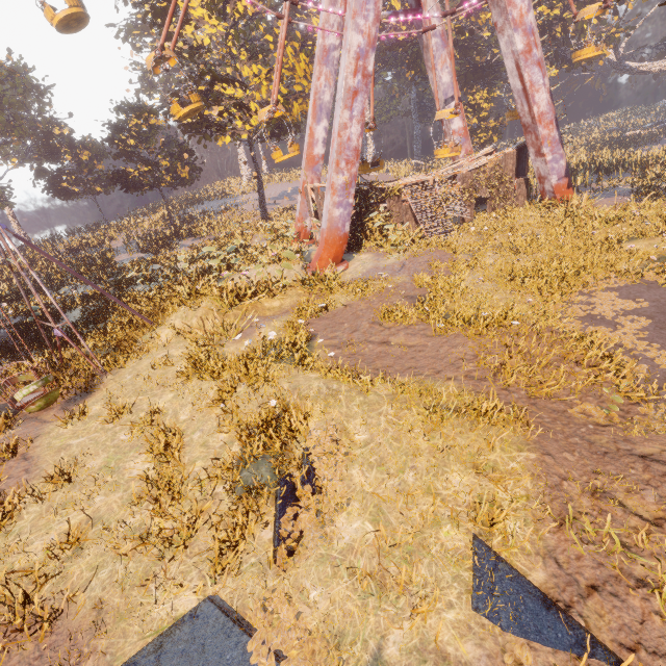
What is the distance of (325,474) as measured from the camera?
19.2 ft

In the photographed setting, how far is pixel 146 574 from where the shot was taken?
16.9 ft

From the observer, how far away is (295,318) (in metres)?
11.9

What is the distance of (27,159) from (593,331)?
58626mm

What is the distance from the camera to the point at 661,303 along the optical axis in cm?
1002

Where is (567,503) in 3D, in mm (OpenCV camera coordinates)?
(3157, 2289, 4480)

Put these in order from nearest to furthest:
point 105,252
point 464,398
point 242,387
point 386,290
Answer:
point 464,398 → point 242,387 → point 386,290 → point 105,252

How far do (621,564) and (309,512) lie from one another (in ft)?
13.6

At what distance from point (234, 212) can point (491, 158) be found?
2600cm

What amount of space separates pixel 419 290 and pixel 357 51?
11338 millimetres

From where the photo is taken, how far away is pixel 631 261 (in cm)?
1249

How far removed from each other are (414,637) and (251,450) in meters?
4.07

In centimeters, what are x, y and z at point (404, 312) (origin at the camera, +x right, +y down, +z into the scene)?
(217, -62, 1015)

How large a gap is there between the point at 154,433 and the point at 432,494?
20.2 ft

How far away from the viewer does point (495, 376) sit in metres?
7.79

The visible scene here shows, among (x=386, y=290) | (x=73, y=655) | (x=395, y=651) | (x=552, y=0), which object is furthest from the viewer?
(x=552, y=0)

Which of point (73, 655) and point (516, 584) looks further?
point (73, 655)

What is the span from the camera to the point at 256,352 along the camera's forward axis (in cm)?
966

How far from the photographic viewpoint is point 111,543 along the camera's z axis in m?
5.74

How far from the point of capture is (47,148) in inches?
1391

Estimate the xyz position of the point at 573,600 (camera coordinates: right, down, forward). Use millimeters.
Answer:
(2748, 3057, 3799)

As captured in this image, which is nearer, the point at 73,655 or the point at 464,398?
the point at 73,655
